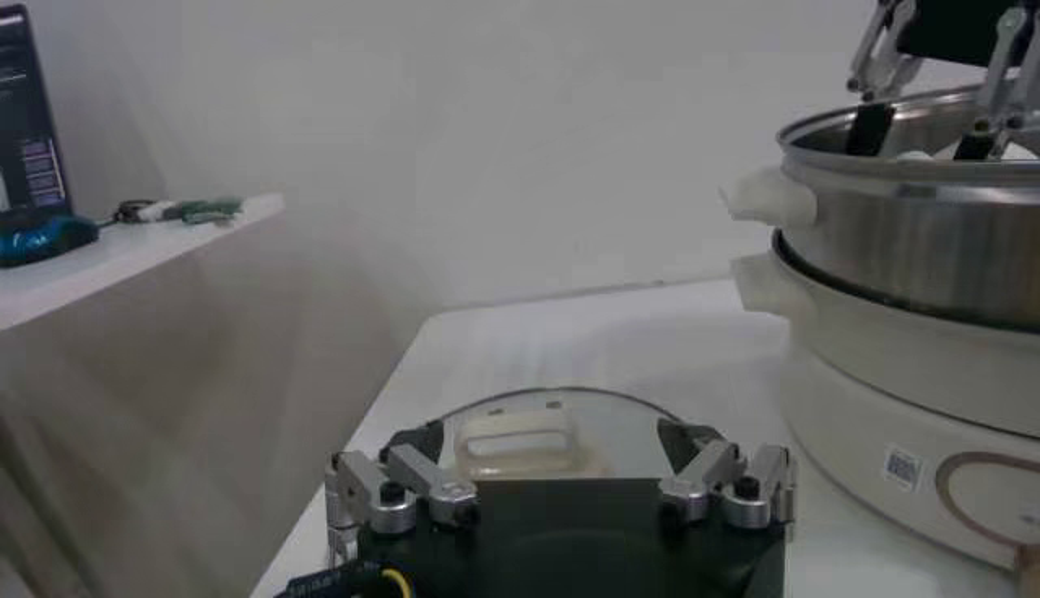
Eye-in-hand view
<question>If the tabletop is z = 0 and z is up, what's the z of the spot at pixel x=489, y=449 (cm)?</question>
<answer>5.3 centimetres</answer>
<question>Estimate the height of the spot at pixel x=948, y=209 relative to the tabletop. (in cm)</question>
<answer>19.6 centimetres</answer>
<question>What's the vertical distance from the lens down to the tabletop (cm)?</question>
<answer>27.5 centimetres</answer>
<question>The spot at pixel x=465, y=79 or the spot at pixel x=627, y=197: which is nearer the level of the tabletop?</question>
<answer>The spot at pixel x=627, y=197</answer>
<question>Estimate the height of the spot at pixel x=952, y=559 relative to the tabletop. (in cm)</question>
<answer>0.0 centimetres</answer>
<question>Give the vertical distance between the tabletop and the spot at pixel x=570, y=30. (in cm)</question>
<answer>32.2 centimetres</answer>
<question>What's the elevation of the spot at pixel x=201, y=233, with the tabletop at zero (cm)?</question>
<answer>20.0 centimetres</answer>
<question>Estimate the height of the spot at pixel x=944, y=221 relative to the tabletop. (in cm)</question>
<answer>19.0 centimetres</answer>
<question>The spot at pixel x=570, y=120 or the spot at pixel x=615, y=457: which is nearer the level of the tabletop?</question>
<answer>The spot at pixel x=615, y=457</answer>
